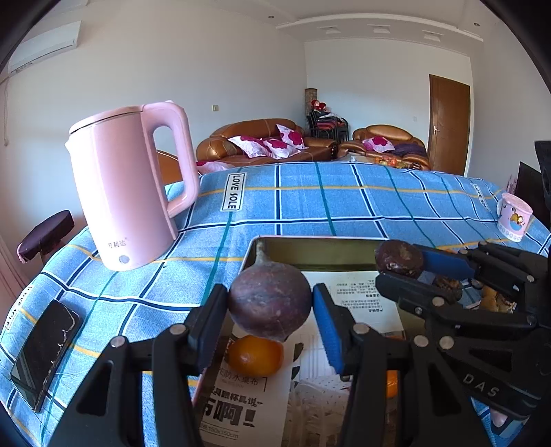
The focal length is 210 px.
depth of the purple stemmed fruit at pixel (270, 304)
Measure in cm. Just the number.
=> 9.9
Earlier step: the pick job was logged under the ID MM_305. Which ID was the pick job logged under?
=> It was MM_305.
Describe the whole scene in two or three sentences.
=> A black gripper holds a round, dark purple fruit above an open box with printed paper and orange fruit in it. The box is on a table with a blue plaid cloth, along with a pink kettle, a phone and a pink cup. Behind the table is a living room with brown leather seats, patterned cushions and a wooden door.
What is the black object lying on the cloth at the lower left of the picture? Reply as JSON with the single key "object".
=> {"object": "smartphone"}
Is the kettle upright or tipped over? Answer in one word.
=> Upright
